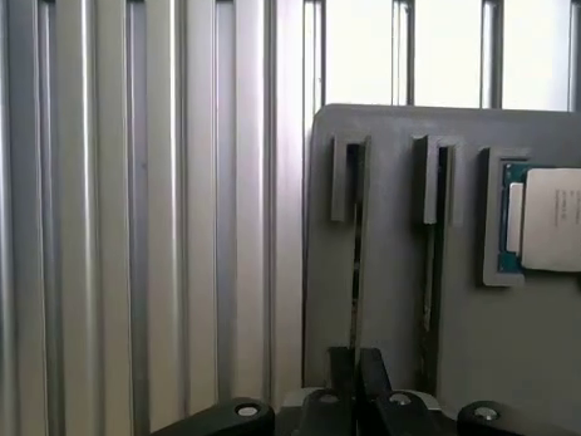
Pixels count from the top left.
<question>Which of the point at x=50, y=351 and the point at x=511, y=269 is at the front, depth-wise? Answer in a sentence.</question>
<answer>In this photo, of the point at x=50, y=351 and the point at x=511, y=269, the one closer to the camera is the point at x=511, y=269.</answer>
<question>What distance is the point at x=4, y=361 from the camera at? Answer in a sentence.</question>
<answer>From where the picture was taken, the point at x=4, y=361 is about 232 mm away.</answer>
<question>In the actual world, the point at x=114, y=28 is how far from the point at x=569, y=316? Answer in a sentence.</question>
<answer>A straight line from the point at x=114, y=28 to the point at x=569, y=316 would be 240 mm long.</answer>
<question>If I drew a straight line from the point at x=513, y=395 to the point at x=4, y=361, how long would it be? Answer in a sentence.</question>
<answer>In the real scene, the point at x=513, y=395 and the point at x=4, y=361 are separated by 233 mm, point to point.</answer>
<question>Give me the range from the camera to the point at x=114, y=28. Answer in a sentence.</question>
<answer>In this image, the depth of the point at x=114, y=28 is roughly 226 mm.</answer>
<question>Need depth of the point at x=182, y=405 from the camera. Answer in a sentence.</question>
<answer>The point at x=182, y=405 appears at a camera distance of 228 mm.</answer>
